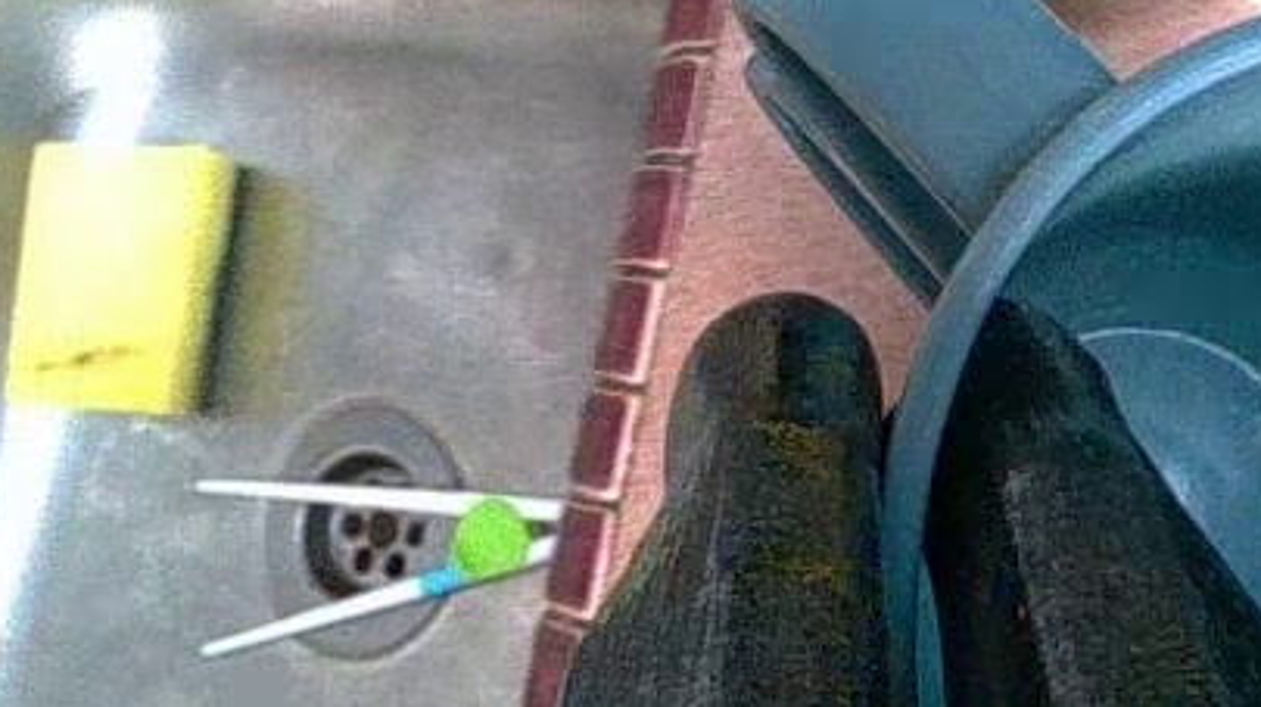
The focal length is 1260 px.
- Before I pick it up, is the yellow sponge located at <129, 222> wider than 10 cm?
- no
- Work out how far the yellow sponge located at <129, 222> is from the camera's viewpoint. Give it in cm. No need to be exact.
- Estimated at 44 cm.
